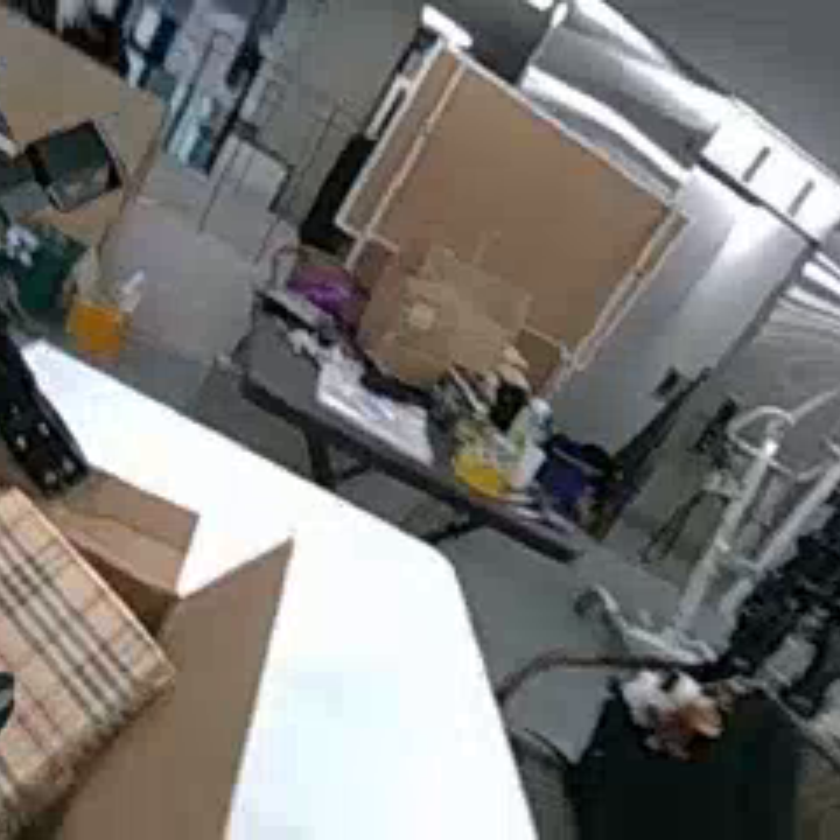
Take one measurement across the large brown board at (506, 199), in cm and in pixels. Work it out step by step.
Actual span ~ 114.5 cm
Edge pixels: (426, 150), (629, 275)
Span in pixels = sqrt((629 - 426)**2 + (275 - 150)**2) = 238 px
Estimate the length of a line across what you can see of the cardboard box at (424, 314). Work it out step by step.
Actual span ~ 37.0 cm
Edge pixels: (375, 290), (503, 354)
Span in pixels = sqrt((503 - 375)**2 + (354 - 290)**2) = 143 px
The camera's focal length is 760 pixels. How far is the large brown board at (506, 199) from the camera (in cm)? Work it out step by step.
Distance from the camera = focal length * actual span / span in pixels = 760 * 114.5 / 238 = 365.6 cm
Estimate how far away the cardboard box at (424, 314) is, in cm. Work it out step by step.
Distance from the camera = focal length * actual span / span in pixels = 760 * 37.0 / 143 = 196.6 cm
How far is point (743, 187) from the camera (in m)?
4.106
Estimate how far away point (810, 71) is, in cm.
374.7
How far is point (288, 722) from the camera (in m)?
0.525
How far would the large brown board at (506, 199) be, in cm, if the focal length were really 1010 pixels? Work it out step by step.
Distance from the camera = focal length * actual span / span in pixels = 1010 * 114.5 / 238 = 485.9 cm
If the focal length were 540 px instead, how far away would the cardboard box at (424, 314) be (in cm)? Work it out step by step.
Distance from the camera = focal length * actual span / span in pixels = 540 * 37.0 / 143 = 139.7 cm
